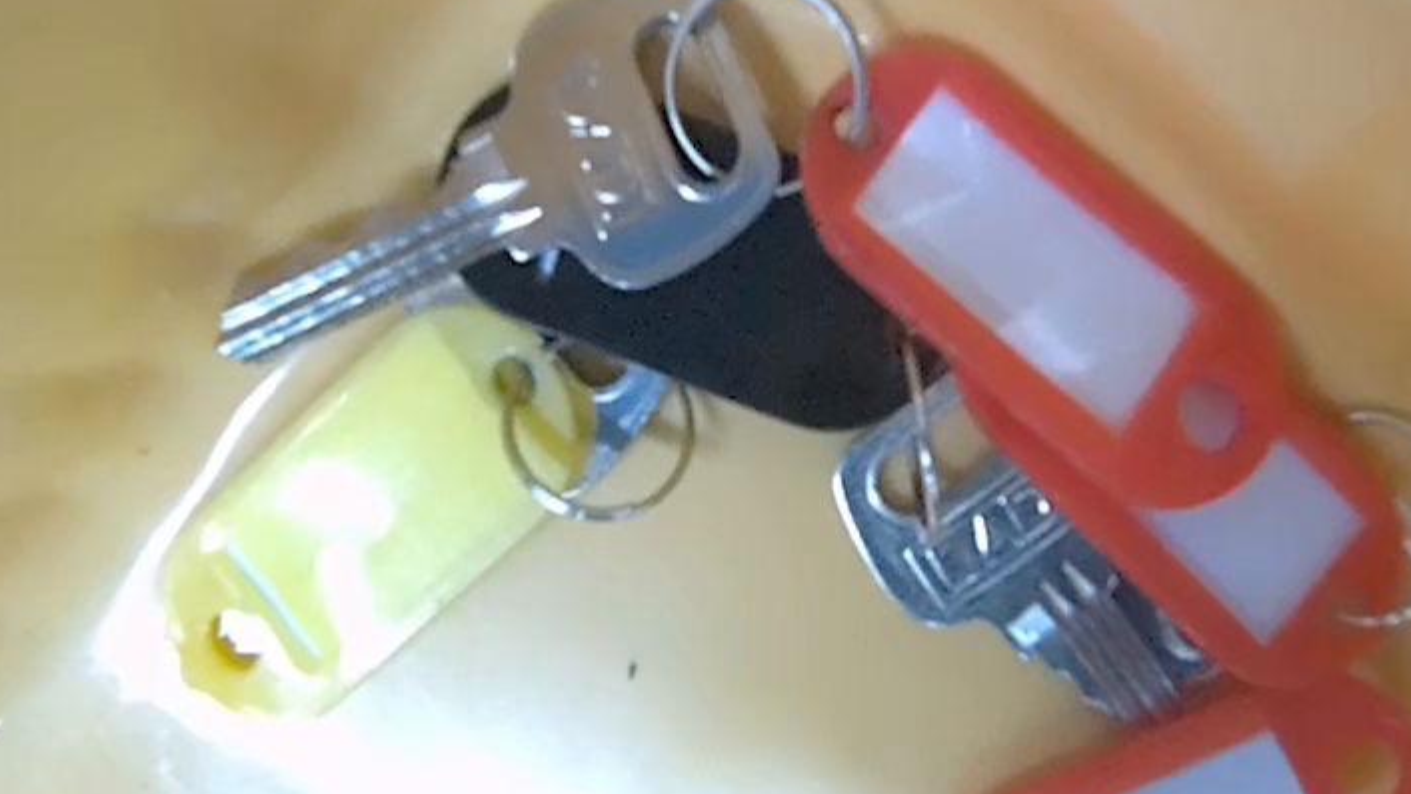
Is it false that the labelled red tag at (1284, 555) sits right of the photo's centre? No
If the yellow tag at (378, 505) tows the labelled red tag at (1284, 555) behind it, which way is the pair heading in the image, right or left? Left
With pixel columns counted from the left edge, is the centre column minus the yellow tag at (378, 505)'s column negative or positive? Positive
